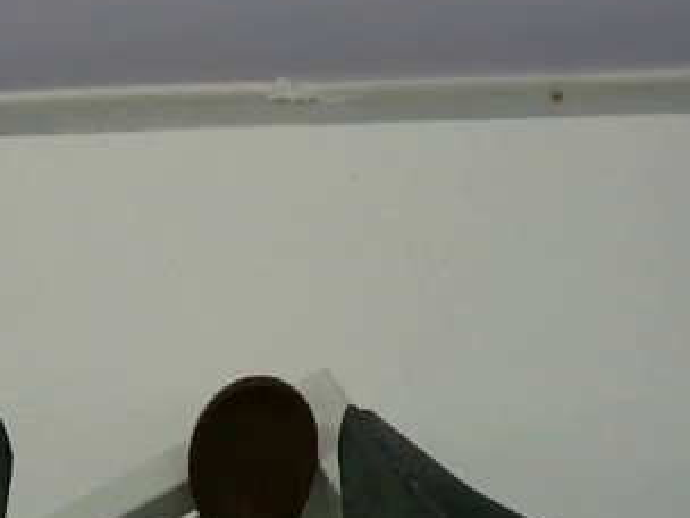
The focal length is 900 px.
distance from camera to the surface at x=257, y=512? 21.3 cm
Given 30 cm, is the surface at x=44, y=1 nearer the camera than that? no
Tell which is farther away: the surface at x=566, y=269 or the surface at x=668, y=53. the surface at x=668, y=53
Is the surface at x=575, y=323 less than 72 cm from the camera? yes
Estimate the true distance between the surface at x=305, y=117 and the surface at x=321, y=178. 5.3 cm
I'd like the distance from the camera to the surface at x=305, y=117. 49.6 cm
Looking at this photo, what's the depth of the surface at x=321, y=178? 45.9 cm
